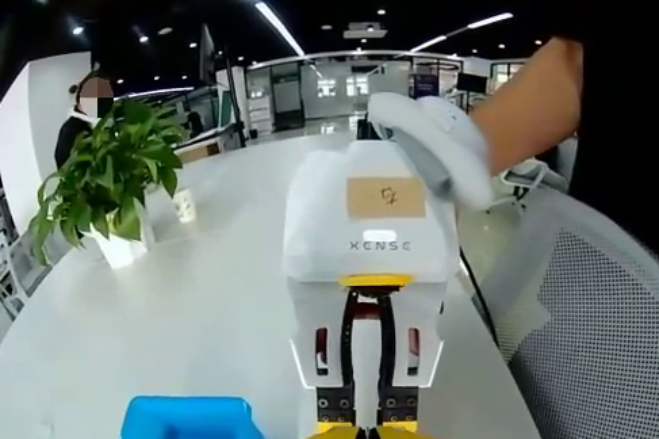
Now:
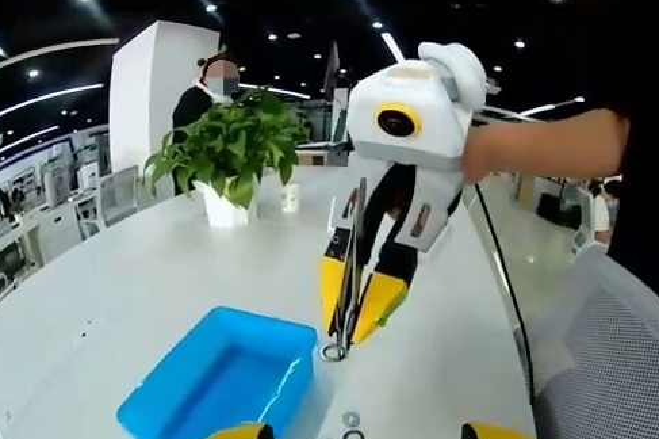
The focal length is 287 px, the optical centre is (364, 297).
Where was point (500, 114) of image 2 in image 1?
[390, 55]
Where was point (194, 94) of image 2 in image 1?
[71, 125]
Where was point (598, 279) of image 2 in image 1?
[560, 221]
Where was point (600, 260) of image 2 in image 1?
[561, 201]
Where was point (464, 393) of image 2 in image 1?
[442, 400]
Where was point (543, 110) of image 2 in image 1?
[435, 42]
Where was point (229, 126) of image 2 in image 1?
[96, 155]
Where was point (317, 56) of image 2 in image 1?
[192, 45]
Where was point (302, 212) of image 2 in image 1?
[201, 216]
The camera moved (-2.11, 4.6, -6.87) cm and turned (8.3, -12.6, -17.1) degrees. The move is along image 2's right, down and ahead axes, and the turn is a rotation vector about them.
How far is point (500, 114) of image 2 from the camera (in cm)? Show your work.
Same point in image 1: (390, 55)
Lens distortion: too large to triangulate
Estimated depth ≈ 448.0 cm
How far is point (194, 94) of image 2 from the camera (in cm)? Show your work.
Same point in image 1: (71, 125)
Lens distortion: too large to triangulate
Estimated depth ≈ 103.9 cm
